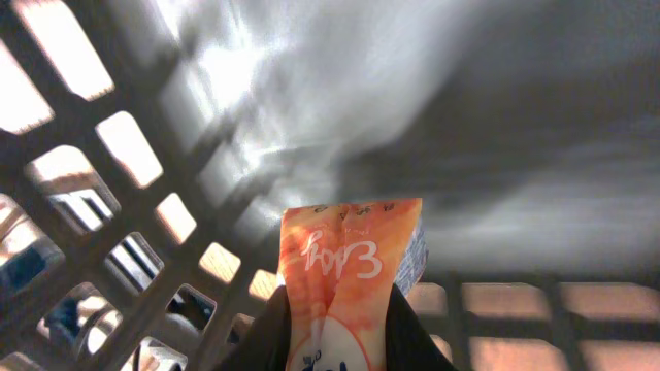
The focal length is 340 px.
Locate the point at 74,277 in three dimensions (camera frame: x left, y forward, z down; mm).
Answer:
(78, 100, 28)

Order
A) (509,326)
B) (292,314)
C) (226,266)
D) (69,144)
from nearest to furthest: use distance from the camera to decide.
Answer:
(292,314) < (69,144) < (509,326) < (226,266)

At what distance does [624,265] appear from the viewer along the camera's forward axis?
12.8 cm

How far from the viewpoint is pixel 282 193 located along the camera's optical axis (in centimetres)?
15.1

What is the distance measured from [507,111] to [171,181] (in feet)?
0.418

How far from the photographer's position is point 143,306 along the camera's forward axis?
0.386 ft

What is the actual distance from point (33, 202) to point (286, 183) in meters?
0.084

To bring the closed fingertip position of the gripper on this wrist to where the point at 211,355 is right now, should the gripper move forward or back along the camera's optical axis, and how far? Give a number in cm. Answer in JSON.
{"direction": "forward", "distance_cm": 3.1}

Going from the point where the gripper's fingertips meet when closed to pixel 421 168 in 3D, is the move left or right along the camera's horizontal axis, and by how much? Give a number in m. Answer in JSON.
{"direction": "right", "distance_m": 0.035}

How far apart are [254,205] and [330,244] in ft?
0.242

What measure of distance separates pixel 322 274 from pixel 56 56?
9.9 centimetres

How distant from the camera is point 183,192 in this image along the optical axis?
13.8 cm

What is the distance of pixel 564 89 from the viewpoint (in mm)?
104

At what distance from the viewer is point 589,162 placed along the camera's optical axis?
0.116m

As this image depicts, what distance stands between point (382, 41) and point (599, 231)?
0.112 m

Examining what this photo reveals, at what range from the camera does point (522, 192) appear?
5.04 inches

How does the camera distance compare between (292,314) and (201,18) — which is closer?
(292,314)

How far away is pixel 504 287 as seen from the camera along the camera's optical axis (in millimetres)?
133

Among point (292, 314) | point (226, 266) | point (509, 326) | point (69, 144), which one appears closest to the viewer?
point (292, 314)

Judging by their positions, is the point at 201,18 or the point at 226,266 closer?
the point at 201,18

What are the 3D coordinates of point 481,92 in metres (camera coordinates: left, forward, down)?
(-0.049, 0.109, -0.031)

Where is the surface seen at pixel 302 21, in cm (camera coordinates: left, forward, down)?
(0.9, 10.6, -5.2)

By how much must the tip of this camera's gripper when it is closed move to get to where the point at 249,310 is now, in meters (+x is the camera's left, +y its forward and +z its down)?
(0.034, 0.043, 0.018)

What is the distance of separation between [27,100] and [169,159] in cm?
4.8

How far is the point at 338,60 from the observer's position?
4.37 inches

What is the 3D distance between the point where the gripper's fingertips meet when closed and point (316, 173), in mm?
60

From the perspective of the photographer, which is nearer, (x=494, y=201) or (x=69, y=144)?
(x=69, y=144)
